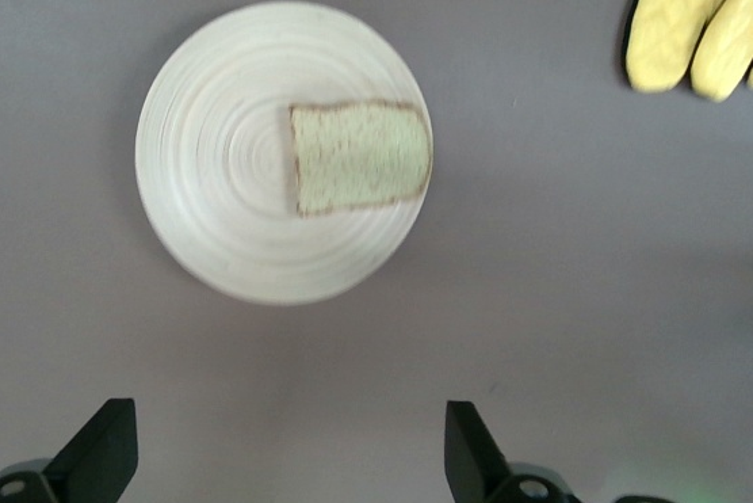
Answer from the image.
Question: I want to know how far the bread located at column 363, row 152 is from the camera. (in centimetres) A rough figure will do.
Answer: 54 cm.

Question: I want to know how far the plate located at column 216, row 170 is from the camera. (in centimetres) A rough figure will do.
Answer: 54 cm.

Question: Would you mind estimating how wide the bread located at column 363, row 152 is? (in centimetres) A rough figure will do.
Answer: 14 cm.

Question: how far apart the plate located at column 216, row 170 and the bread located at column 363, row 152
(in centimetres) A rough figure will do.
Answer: 15 cm.

